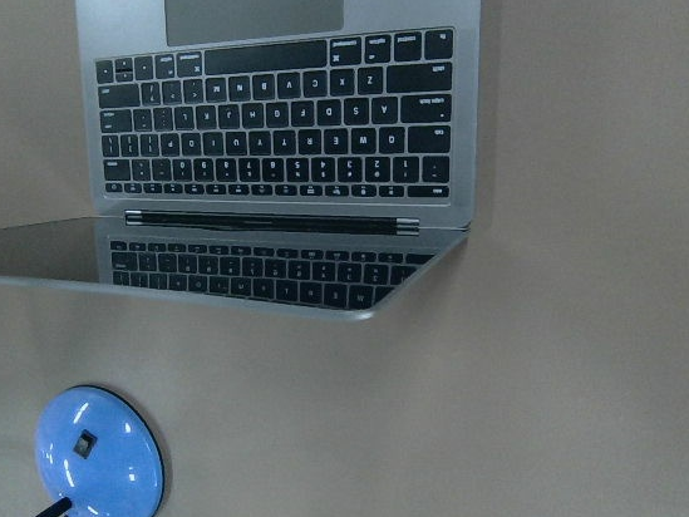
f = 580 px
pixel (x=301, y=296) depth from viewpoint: 19.2 cm.
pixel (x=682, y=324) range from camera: 33.9 cm.
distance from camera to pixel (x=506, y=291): 37.1 cm.
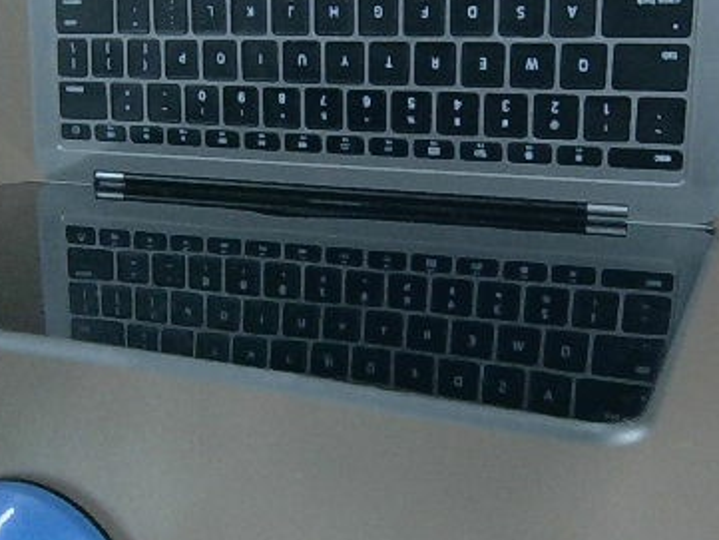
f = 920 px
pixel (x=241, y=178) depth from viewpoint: 39.2 cm.
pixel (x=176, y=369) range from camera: 16.6 cm.
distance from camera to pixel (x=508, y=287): 23.6 cm.
